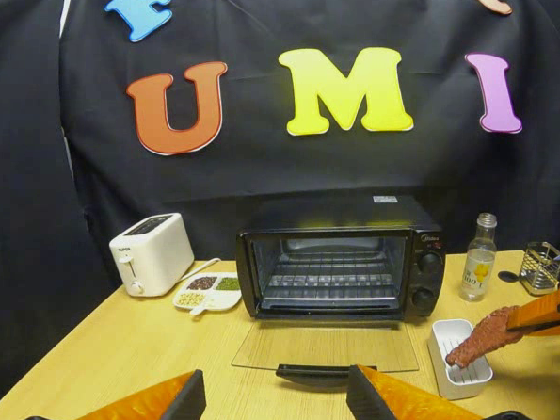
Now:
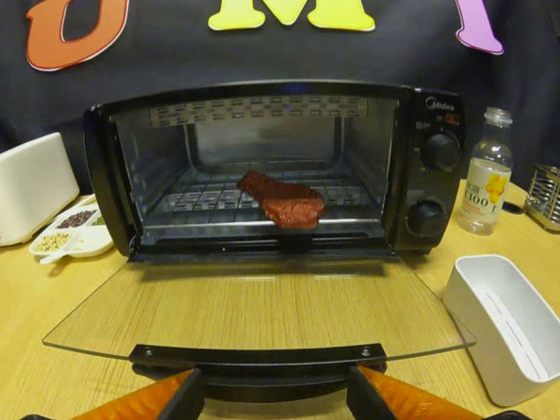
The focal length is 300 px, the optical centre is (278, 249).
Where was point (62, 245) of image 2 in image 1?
[199, 302]
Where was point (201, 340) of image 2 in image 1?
[297, 360]
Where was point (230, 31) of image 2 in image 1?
[303, 136]
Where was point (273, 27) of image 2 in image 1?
[336, 132]
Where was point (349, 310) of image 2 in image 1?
[374, 348]
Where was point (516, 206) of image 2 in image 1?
[513, 275]
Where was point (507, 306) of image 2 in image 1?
hidden
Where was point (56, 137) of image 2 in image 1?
[178, 216]
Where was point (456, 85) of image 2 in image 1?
[479, 167]
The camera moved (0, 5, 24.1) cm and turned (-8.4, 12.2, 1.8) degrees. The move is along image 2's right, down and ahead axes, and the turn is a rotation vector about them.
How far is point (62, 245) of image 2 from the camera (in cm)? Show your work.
Same point in image 1: (199, 302)
Lens distortion: too large to triangulate
Depth ≈ 32.9 cm
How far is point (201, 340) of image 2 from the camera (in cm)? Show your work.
Same point in image 1: (297, 360)
Lens distortion: too large to triangulate
Depth ≈ 22.4 cm
